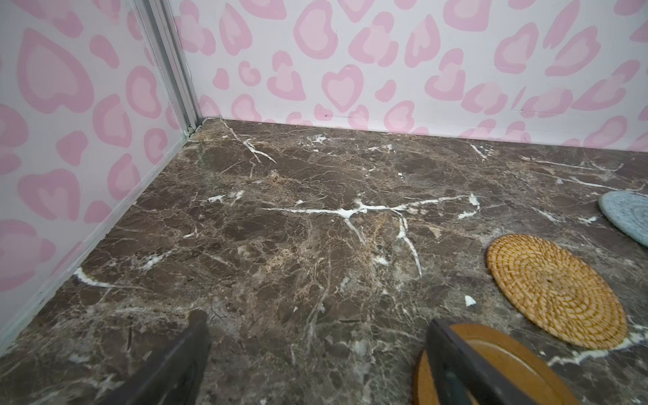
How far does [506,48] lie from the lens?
35.1cm

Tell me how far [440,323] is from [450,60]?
1.371 feet

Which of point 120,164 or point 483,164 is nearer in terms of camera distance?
point 120,164

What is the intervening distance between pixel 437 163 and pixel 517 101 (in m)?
0.205

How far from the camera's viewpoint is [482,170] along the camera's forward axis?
13.49 inches

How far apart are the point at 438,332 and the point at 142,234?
28.1 cm

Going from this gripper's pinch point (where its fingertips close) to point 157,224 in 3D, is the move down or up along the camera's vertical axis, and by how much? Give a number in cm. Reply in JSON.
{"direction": "up", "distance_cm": 2.8}

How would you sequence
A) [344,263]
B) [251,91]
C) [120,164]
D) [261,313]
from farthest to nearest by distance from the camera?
[251,91] > [120,164] > [344,263] > [261,313]

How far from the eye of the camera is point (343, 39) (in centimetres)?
36.1

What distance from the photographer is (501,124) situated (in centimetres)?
42.5

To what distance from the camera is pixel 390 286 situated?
21.2 centimetres

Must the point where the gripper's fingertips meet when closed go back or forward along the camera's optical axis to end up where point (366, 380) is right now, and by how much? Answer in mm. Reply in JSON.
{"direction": "forward", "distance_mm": 70}

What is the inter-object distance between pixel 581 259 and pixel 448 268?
14.2 centimetres

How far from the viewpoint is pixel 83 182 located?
280 millimetres

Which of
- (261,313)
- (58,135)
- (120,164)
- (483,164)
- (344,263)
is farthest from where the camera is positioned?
(483,164)

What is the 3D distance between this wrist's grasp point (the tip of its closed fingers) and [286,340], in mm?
103

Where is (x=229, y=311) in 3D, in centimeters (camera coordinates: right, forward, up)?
(-7.3, 19.3, -8.7)

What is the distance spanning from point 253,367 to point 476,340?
0.170 meters

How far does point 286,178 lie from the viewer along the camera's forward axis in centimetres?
31.4

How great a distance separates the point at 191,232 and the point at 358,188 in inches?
8.11

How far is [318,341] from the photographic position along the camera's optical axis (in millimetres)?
180

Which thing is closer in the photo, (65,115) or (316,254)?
(316,254)

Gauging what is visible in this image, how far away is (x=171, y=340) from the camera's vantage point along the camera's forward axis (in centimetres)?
17.7

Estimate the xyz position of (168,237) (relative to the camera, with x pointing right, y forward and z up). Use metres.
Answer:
(-0.156, 0.241, -0.035)

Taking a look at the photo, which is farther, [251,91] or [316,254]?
[251,91]

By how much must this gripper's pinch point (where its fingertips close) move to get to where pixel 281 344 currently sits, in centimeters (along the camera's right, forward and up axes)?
(-2.6, 8.4, -5.3)

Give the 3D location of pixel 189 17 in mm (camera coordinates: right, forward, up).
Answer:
(-200, 360, 274)
